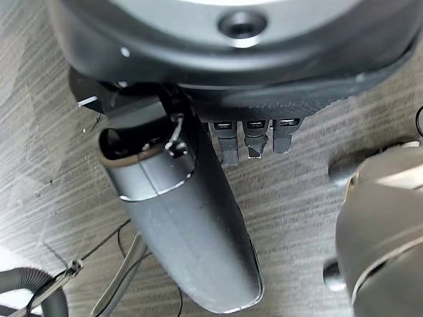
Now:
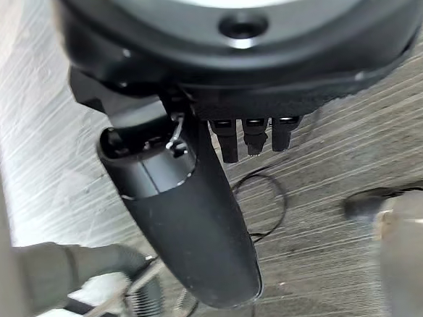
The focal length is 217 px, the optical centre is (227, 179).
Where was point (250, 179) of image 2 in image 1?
hidden
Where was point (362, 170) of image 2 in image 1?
[268, 189]
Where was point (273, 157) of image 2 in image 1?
hidden
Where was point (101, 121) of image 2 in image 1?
[49, 128]
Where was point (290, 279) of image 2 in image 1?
hidden
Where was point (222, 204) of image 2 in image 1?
on the gripper
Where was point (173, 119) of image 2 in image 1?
on the gripper
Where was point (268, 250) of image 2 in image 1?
hidden
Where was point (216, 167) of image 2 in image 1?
on the gripper
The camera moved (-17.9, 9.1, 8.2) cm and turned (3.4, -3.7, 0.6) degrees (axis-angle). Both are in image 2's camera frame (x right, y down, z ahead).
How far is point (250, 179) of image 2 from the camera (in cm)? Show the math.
In image 1: hidden, so can't triangulate
Depth: about 68.1 cm
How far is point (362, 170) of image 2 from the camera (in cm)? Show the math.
In image 1: (268, 189)
Lens distortion: small
Without the rotation = (268, 189) rotated by (-3.4, 3.7, -0.6) degrees = (283, 202)
Disparity in x = 283 - 362 = -79 px
Pixels from centre = 283 - 227 = 56 px
Depth = (focal length * move right - pixels from centre * move ahead) / disparity = (217 * (-17.9) - 56 * 8.2) / (-79) = (-3884.3 - 459.2) / (-79) = -4343.5 / (-79) = 55.0 cm
